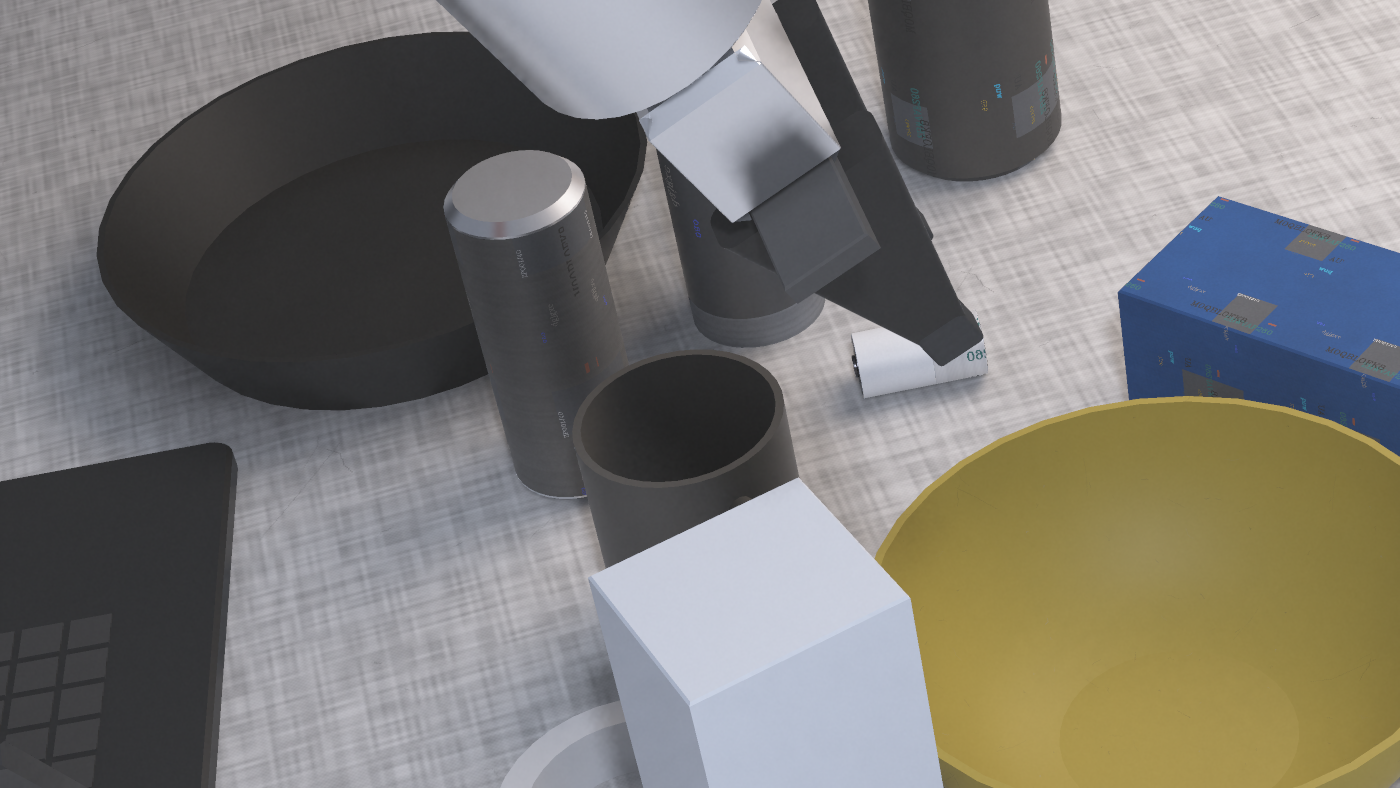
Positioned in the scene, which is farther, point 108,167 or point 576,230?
point 108,167

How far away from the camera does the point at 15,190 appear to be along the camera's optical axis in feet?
4.605

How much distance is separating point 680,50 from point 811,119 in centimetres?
3.5

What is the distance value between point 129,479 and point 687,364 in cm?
26.4

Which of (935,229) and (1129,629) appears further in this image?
(935,229)

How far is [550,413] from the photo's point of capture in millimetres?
1124

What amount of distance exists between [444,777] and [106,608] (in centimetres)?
16.9

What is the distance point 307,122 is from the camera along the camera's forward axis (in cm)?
136.3

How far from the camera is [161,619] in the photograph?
3.690ft

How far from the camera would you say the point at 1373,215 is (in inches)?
47.62

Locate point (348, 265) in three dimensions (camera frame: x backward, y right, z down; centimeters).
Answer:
(-130.1, -15.3, -5.6)

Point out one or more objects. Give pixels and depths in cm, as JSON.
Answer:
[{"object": "can", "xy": [536, 304], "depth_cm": 109.2}, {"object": "battery", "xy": [907, 363], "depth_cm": 115.7}]

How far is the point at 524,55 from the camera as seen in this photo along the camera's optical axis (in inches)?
21.61

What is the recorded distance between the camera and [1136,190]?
1.251 meters

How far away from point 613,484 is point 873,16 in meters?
0.317

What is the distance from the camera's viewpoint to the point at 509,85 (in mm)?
1350

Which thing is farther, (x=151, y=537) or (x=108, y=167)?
(x=108, y=167)

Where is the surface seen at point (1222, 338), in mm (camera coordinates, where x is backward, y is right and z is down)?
(-1059, 186, -20)
